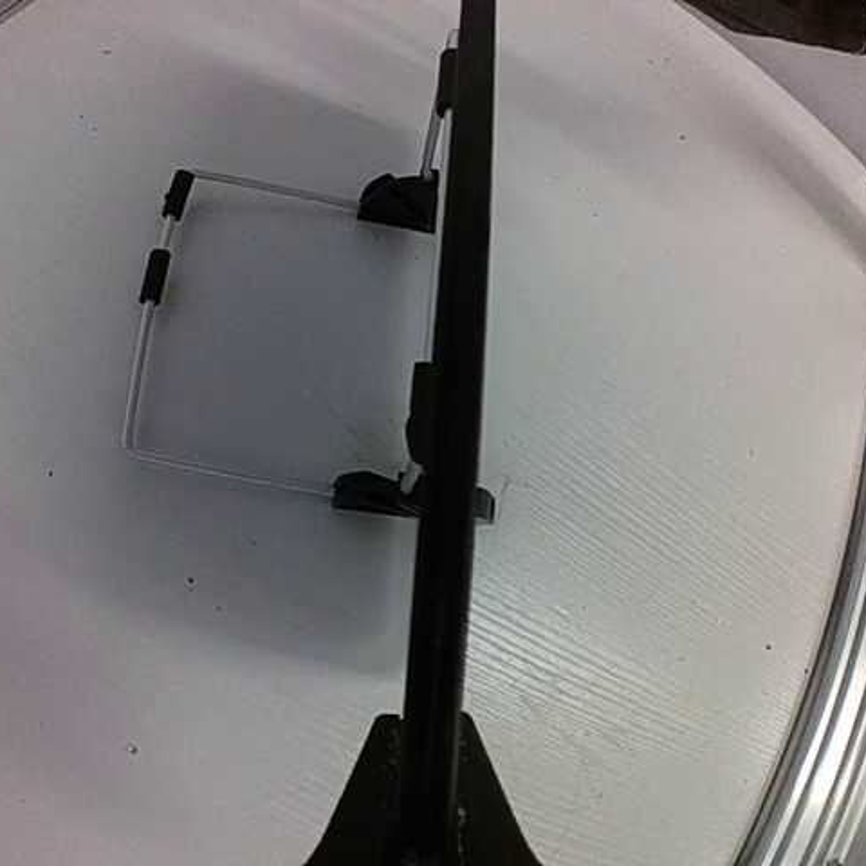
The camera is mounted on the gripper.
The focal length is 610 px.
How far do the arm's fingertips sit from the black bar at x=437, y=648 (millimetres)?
41
